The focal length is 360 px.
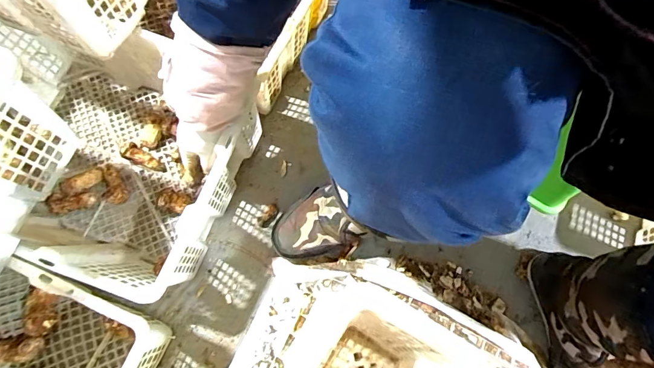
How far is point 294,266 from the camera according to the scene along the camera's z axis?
63.0 cm

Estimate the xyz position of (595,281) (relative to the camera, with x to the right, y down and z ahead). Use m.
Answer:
(0.334, 0.121, 0.451)

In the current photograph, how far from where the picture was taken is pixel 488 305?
0.616 meters

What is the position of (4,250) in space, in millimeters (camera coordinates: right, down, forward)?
(-406, 84, 459)

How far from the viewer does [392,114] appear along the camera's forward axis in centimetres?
16.6

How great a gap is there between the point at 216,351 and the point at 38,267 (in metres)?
0.285

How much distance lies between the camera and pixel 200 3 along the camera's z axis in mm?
353

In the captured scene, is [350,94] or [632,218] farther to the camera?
[632,218]

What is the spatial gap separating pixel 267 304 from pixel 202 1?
46.3cm

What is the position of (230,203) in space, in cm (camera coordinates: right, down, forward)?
(-17.7, 3.6, 66.8)

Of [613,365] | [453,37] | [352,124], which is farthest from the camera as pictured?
[613,365]

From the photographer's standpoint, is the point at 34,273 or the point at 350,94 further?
the point at 34,273

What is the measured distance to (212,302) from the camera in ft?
2.023

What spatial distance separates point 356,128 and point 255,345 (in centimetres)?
52.3

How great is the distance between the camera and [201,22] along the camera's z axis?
0.374 m

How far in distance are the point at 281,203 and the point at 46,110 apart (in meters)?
0.364

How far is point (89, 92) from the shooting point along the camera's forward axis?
2.403 ft

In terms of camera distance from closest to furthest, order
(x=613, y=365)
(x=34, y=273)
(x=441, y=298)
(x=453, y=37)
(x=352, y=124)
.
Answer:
(x=453, y=37), (x=352, y=124), (x=613, y=365), (x=34, y=273), (x=441, y=298)

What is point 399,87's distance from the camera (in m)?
0.162

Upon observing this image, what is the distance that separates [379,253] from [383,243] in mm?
20

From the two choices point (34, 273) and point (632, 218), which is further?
point (632, 218)

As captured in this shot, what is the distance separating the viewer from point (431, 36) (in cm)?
15.7

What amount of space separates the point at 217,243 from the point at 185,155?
181 mm
